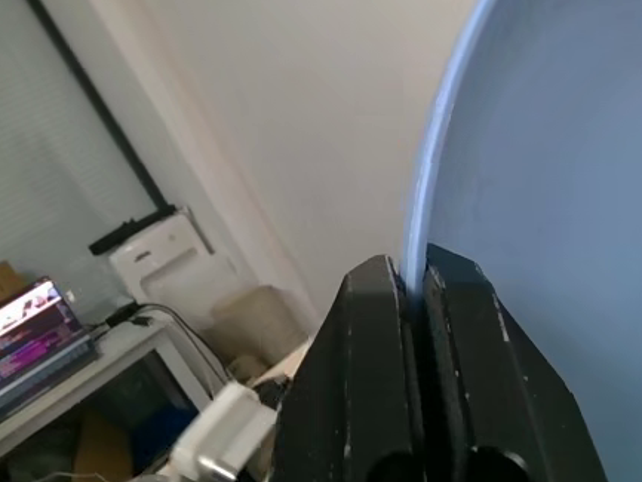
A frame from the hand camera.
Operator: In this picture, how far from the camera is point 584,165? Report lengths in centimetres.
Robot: 12.0 centimetres
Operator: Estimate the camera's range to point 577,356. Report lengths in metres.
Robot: 0.119 metres
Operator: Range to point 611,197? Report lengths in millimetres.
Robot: 122 millimetres
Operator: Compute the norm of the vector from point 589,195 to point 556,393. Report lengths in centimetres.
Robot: 6.8 centimetres
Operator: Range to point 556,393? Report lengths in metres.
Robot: 0.066 metres
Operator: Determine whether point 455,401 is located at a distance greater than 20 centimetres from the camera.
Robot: no
